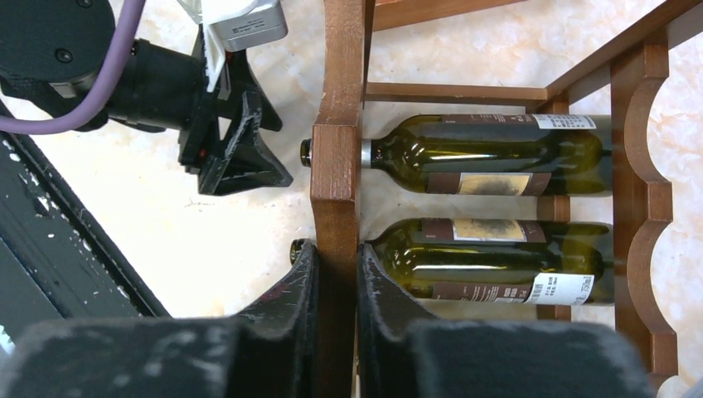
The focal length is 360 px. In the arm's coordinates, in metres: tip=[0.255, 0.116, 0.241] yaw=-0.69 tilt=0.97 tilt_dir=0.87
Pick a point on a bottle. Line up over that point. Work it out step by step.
Bottle: pixel (528, 155)
Spot straight below the gripper: (342, 250)
Gap right in the image ≈ 0.156 m
Gap up in the image ≈ 0.076 m
Image right, in the arm's axes = (cos(yaw), sin(yaw)) = (cos(-0.69), sin(-0.69)) = (0.771, -0.637)
Image up, in the arm's axes = (-sin(yaw), cos(yaw)) = (0.637, 0.771)
Move = gap right × image right + gap up × image up = 0.156 × (0.771, -0.637) + 0.076 × (0.637, 0.771) = (0.169, -0.041) m
Goal = tip + move = (0.255, 0.116) + (0.169, -0.041) = (0.424, 0.075) m
Distance to move = √(0.169² + (-0.041)²) = 0.174 m
Lined up to begin with (within 0.02 m)? 0.174 ≥ 0.02, so no
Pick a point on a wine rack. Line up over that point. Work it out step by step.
Wine rack: pixel (628, 64)
Spot straight below the gripper: (342, 250)
Gap right in the image ≈ 0.201 m
Gap up in the image ≈ 0.128 m
Image right, in the arm's axes = (cos(yaw), sin(yaw)) = (cos(-0.69), sin(-0.69)) = (0.771, -0.637)
Image up, in the arm's axes = (-sin(yaw), cos(yaw)) = (0.637, 0.771)
Move = gap right × image right + gap up × image up = 0.201 × (0.771, -0.637) + 0.128 × (0.637, 0.771) = (0.237, -0.029) m
Goal = tip + move = (0.255, 0.116) + (0.237, -0.029) = (0.492, 0.087) m
Distance to move = √(0.237² + (-0.029)²) = 0.239 m
Lined up to begin with (within 0.02 m)? 0.239 ≥ 0.02, so no
